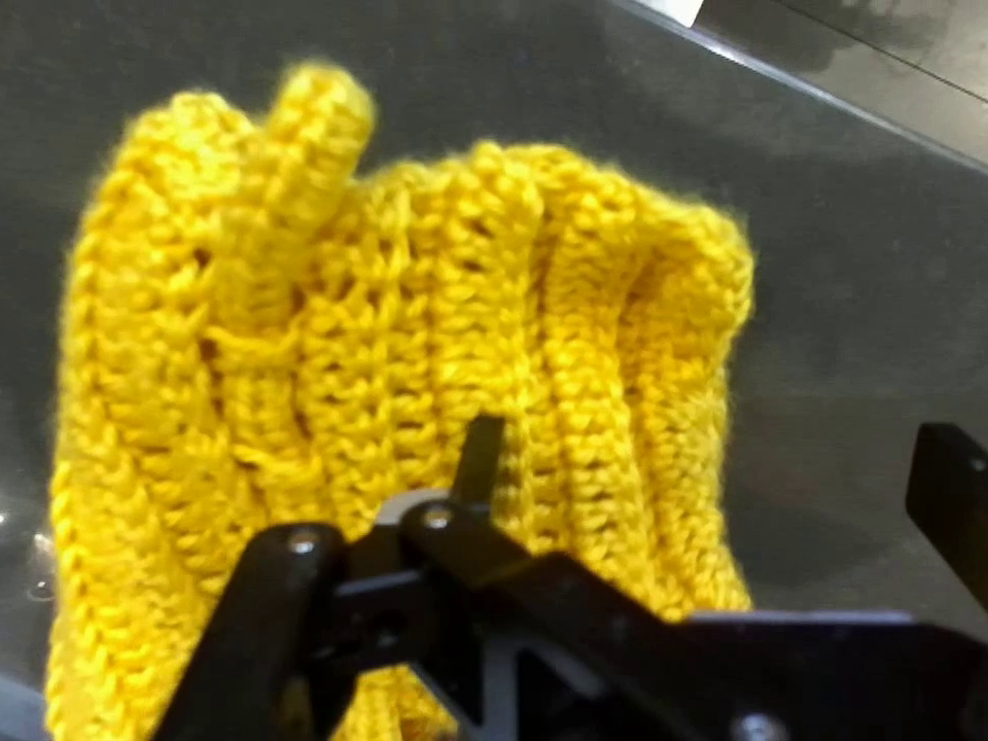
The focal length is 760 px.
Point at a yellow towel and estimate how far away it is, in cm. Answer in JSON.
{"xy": [313, 310], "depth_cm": 13.9}
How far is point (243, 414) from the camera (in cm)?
14.7
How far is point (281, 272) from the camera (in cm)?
13.1
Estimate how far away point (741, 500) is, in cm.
20.7
